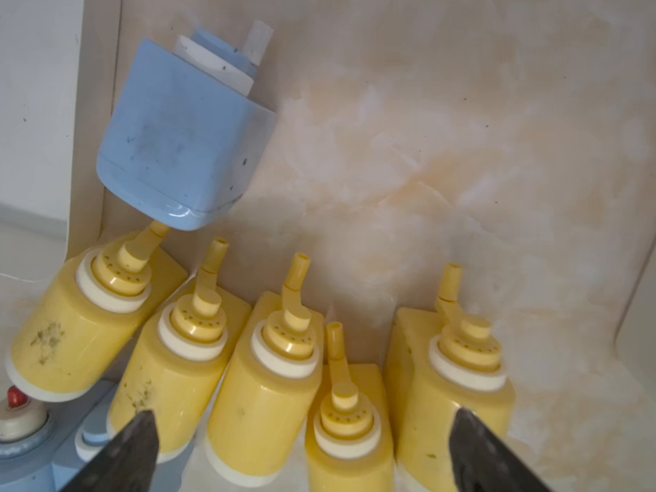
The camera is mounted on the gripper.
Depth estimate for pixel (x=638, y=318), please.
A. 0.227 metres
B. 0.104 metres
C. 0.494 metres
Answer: A
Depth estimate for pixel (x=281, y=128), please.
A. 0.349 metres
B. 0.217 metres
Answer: B
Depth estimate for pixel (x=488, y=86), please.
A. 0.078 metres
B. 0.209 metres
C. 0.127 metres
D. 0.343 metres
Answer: B
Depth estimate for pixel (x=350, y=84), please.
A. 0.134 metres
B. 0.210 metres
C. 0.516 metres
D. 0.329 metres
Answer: B
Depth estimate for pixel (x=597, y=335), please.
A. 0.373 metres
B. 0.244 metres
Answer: B
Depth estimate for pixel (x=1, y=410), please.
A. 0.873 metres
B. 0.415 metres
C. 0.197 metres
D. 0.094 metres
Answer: C
